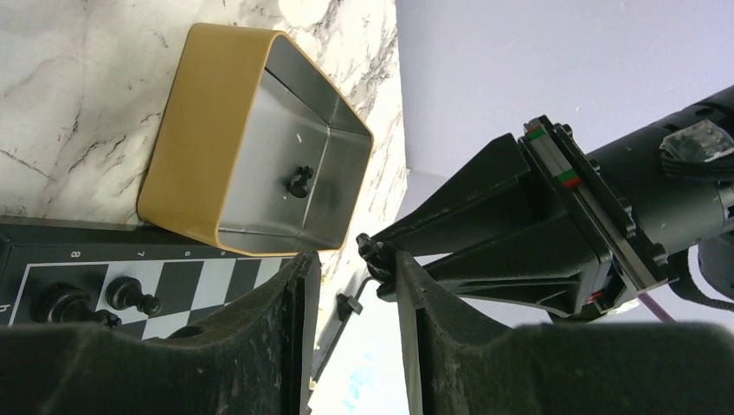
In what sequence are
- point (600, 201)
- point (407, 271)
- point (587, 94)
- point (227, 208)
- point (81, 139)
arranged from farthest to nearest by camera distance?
point (587, 94), point (227, 208), point (81, 139), point (600, 201), point (407, 271)

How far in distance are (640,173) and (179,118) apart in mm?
213

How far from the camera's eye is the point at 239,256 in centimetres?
26.2

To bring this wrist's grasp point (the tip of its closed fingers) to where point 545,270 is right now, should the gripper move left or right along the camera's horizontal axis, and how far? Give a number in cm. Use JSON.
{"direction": "right", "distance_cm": 6.8}

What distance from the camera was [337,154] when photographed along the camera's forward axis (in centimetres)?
36.9

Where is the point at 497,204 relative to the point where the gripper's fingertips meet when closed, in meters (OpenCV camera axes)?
(0.059, -0.021, 0.009)

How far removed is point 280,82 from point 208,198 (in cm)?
12.8

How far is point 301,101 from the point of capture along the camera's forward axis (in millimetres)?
307

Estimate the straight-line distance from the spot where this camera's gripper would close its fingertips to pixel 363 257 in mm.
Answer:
7

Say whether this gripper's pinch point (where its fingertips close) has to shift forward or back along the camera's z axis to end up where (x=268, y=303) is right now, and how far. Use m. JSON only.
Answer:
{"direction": "back", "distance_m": 0.059}

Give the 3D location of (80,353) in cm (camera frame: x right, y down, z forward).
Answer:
(-2.5, 1.3, 3.3)

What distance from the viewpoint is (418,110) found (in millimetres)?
666

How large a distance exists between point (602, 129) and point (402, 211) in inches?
14.79

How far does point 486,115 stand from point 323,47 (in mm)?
374

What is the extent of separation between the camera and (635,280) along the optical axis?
0.126m

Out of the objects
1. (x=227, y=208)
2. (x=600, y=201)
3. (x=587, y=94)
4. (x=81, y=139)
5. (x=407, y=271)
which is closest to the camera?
(x=407, y=271)

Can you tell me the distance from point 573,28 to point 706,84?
174mm

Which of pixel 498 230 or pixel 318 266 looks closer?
pixel 318 266

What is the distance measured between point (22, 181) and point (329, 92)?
6.97 inches

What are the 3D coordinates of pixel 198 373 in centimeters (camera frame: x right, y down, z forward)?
(-2.2, 2.1, 4.8)

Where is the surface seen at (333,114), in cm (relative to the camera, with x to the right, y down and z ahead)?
(-3.0, -8.2, 32.2)

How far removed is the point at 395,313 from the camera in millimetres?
581

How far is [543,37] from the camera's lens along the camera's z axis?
0.476 meters

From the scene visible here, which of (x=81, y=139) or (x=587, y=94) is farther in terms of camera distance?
(x=587, y=94)

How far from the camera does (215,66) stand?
0.188 meters

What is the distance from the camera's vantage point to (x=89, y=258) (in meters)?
0.160
